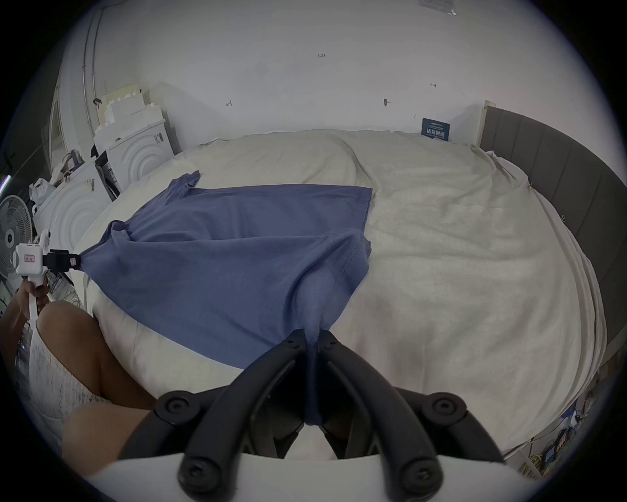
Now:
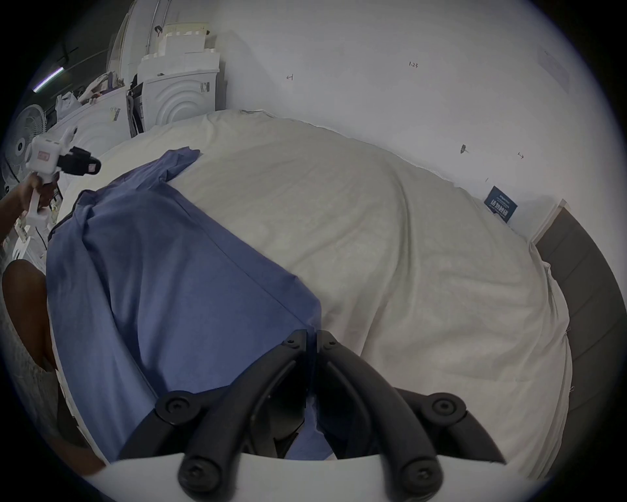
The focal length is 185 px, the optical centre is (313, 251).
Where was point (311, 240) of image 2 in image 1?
[302, 178]
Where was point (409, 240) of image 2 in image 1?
[359, 163]
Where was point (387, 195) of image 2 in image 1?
[337, 150]
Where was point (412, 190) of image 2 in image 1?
[354, 143]
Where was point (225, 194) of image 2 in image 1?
[237, 181]
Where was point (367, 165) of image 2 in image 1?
[317, 141]
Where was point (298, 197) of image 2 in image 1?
[284, 167]
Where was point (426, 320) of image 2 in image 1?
[384, 187]
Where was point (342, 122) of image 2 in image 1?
[285, 123]
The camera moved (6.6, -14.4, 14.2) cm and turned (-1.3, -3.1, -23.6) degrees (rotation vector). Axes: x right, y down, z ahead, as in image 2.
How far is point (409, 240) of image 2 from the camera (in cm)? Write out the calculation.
Match in image 1: (359, 163)
Lens distortion: too large to triangulate
Depth by eye ~ 26.9 cm
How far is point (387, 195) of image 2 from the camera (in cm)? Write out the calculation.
Match in image 1: (337, 150)
Lens distortion: too large to triangulate
Depth by eye ~ 35.6 cm
